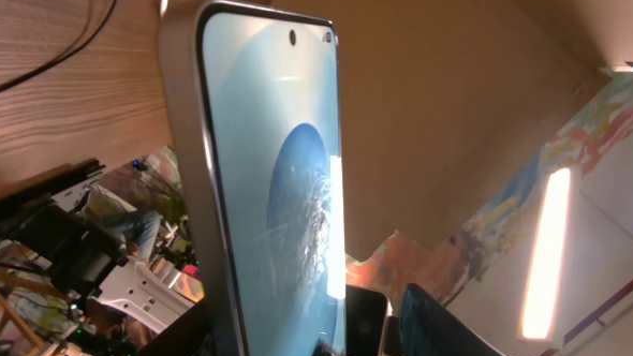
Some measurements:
What's the camera depth reading for the surface at x=508, y=62? No need to be exact. Answer in a sentence.
It's 83 cm away.

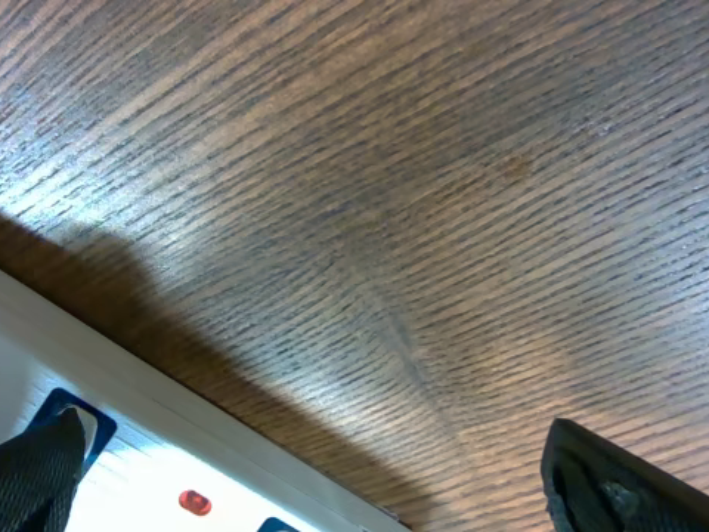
What's the camera depth reading for the surface at x=547, y=404? No need to be exact. Answer in a sentence.
It's 11 cm away.

